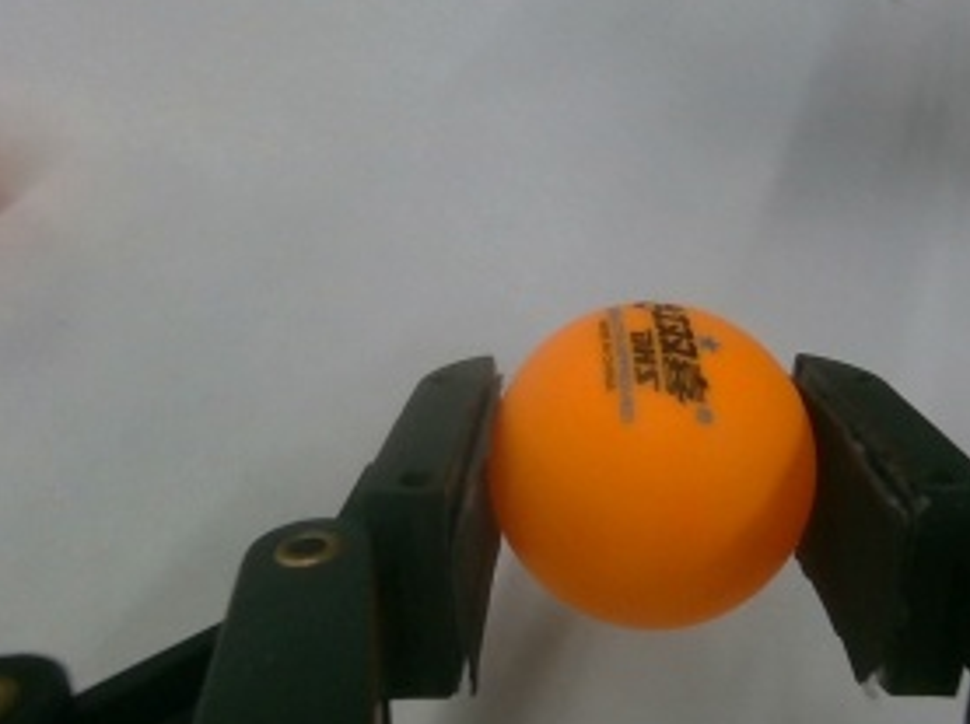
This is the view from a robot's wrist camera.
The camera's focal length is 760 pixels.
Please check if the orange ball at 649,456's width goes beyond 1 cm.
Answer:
Yes
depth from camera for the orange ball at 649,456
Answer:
3 in
